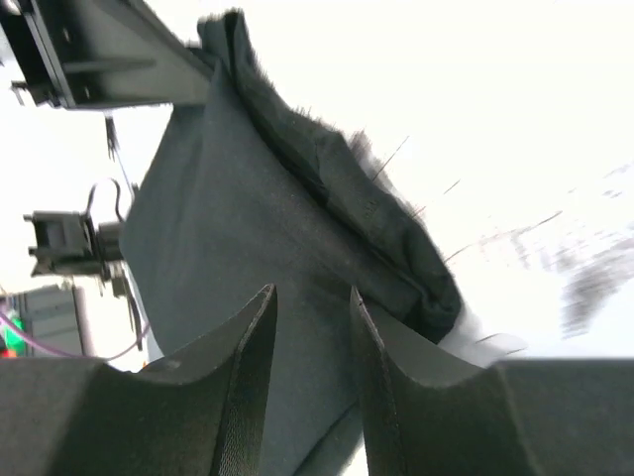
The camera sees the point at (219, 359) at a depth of 7.8 centimetres.
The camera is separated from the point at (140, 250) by 30.7 centimetres.
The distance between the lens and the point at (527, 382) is 3.3 centimetres.
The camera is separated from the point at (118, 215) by 59.8 centimetres.
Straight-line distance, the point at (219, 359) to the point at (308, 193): 9.8 centimetres.
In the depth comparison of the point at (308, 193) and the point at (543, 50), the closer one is the point at (543, 50).
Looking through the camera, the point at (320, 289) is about 15.8 centimetres away.
